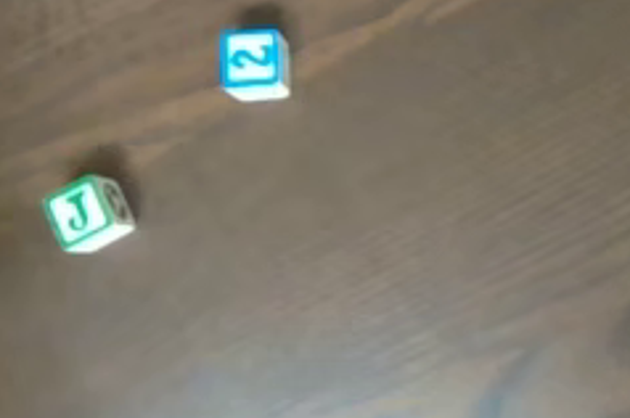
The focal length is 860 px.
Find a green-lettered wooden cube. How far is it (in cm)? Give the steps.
Location: (86, 210)
Endpoints: (54, 231), (122, 197)
Span in pixels = √((122 - 54)² + (231 - 197)²) = 76 px
Physical span ≈ 3.7 cm
Depth = focal length × physical span / span in pixels = 860 × 3.7 / 76 = 41.9 cm
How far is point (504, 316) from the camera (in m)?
0.450
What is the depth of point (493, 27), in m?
0.462
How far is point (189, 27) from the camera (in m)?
0.469
